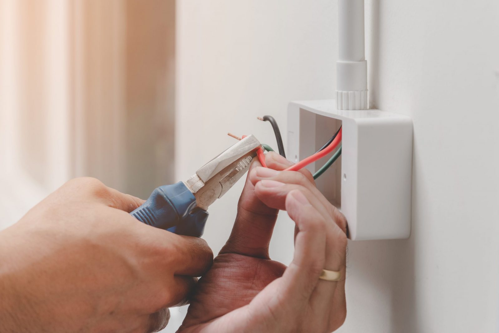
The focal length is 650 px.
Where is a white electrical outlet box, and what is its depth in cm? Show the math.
Pixel: (359, 164)
Edge pixels: (312, 100), (409, 234)
Span in the image = sqrt((409 - 312)**2 + (234 - 100)**2) = 165 px
True span ~ 10.1 cm
Distance from the camera = focal length * true span / span in the image = 650 * 10.1 / 165 = 39.8 cm
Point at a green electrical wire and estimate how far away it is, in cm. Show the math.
Pixel: (328, 164)
Edge pixels: (314, 178), (341, 145)
Span in the image = sqrt((341 - 314)**2 + (178 - 145)**2) = 43 px
True span ~ 3.0 cm
Distance from the camera = focal length * true span / span in the image = 650 * 3.0 / 43 = 45.3 cm
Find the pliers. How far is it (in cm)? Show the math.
Pixel: (197, 191)
Edge pixels: (150, 225), (261, 144)
Span in the image = sqrt((261 - 150)**2 + (225 - 144)**2) = 137 px
True span ~ 9.0 cm
Distance from the camera = focal length * true span / span in the image = 650 * 9.0 / 137 = 42.7 cm
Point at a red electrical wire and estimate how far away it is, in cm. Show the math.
Pixel: (306, 159)
Edge pixels: (260, 163), (337, 146)
Span in the image = sqrt((337 - 260)**2 + (163 - 146)**2) = 79 px
True span ~ 5.2 cm
Distance from the camera = focal length * true span / span in the image = 650 * 5.2 / 79 = 42.8 cm
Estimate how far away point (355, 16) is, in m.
0.420
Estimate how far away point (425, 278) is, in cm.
38.8
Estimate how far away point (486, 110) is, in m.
0.337
